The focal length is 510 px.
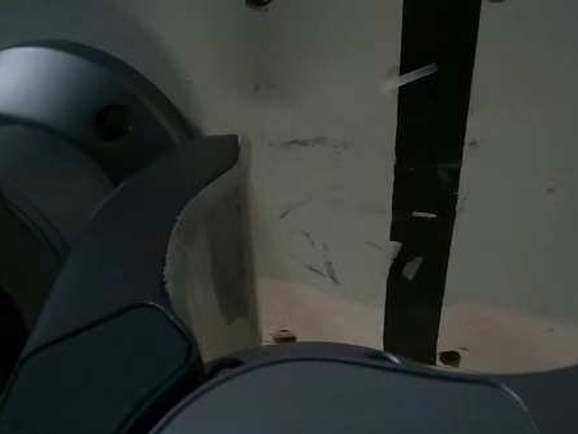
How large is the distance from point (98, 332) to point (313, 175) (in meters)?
0.116

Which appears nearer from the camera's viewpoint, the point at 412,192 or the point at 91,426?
the point at 91,426

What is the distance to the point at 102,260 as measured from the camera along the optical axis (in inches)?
3.19

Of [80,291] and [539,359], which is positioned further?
[539,359]

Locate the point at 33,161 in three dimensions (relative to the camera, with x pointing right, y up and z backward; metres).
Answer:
(-0.078, 0.017, -0.149)

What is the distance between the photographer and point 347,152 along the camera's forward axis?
17.0 cm

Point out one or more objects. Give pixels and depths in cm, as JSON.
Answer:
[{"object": "thin black tape strip", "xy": [433, 150], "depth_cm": 16.4}]

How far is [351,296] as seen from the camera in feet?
0.661

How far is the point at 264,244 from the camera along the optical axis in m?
0.196

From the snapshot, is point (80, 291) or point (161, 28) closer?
point (80, 291)

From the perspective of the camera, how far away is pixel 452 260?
184mm

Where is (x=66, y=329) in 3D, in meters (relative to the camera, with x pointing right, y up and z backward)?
(-0.032, -0.016, -0.071)

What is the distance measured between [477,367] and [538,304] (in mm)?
38

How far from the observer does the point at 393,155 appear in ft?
0.548

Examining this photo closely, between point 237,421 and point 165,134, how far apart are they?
4.99 inches

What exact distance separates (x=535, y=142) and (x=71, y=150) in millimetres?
144

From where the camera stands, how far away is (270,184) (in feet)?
0.596

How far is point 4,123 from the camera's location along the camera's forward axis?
16.1 cm
